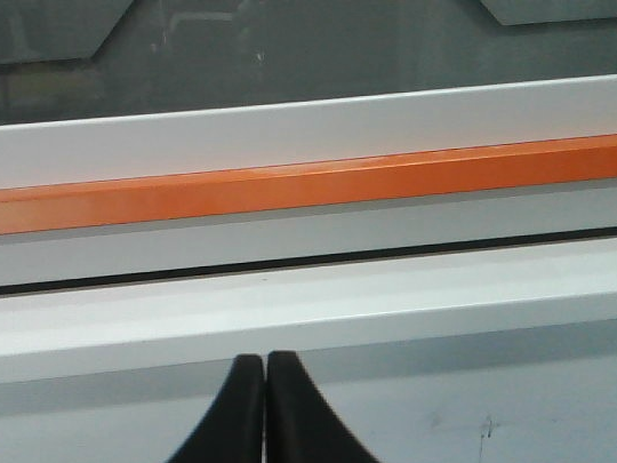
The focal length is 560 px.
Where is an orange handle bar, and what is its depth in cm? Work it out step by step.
Pixel: (278, 189)
Edge pixels: (275, 165), (279, 209)
Size in the image = sqrt((279 - 275)^2 + (209 - 165)^2) = 44 px
Real size: about 2.8 cm
Depth = focal length * real size / size in the image = 560 * 2.8 / 44 = 35.6 cm
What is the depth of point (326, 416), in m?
0.090
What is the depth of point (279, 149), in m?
0.342
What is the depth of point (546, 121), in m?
0.347
